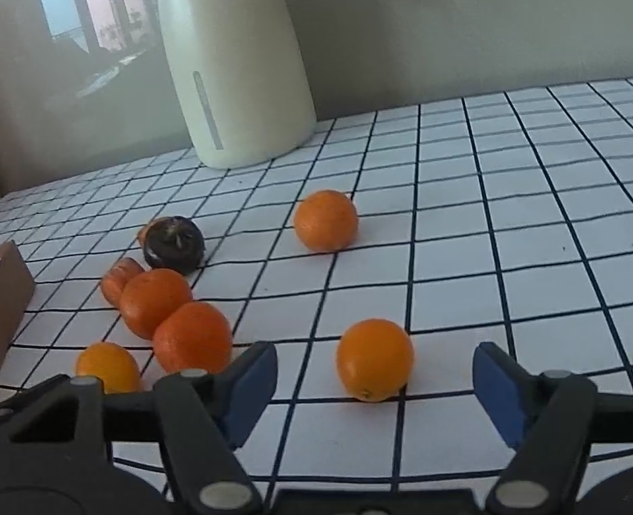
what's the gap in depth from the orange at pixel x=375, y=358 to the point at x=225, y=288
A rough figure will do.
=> around 5 inches
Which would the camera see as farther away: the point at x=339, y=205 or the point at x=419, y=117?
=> the point at x=419, y=117
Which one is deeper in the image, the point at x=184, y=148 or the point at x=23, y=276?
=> the point at x=184, y=148
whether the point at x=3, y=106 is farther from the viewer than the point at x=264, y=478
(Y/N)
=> Y
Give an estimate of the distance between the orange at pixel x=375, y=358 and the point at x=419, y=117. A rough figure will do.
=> around 14 inches
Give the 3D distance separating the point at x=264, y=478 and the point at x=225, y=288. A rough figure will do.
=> around 6 inches
